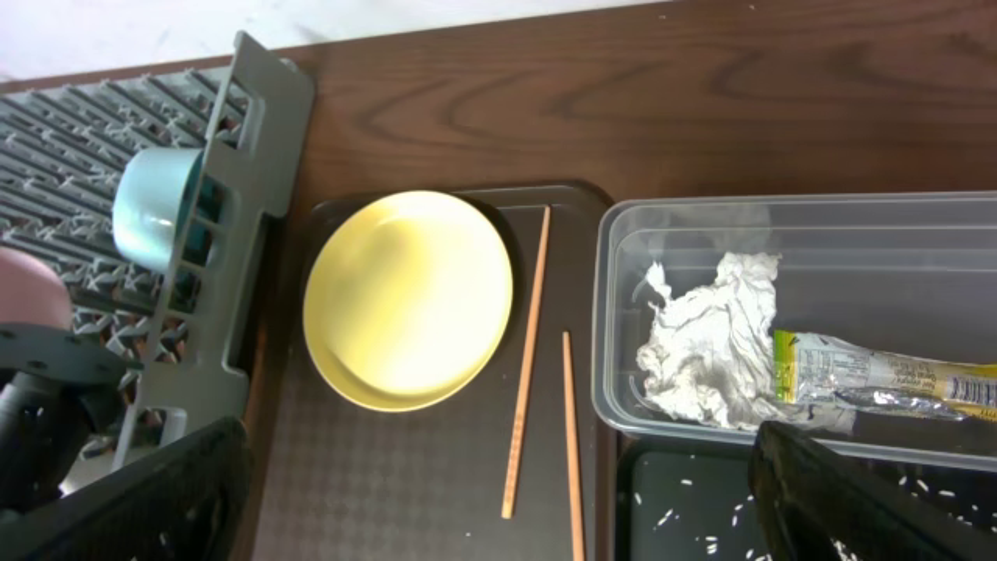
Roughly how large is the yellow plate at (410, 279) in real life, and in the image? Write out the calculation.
Actual size: about 18.6 cm
Opposite edges: (408, 192), (408, 409)
Size in the image = 409 - 192 = 217 px
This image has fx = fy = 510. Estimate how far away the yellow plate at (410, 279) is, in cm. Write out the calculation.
Depth = focal length * actual size / size in the image = 510 * 18.6 / 217 = 43.7 cm
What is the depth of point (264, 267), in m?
0.481
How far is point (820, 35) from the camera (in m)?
0.403
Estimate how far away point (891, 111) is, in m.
0.371
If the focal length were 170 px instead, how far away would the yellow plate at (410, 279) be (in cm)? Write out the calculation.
Depth = focal length * actual size / size in the image = 170 * 18.6 / 217 = 14.6 cm
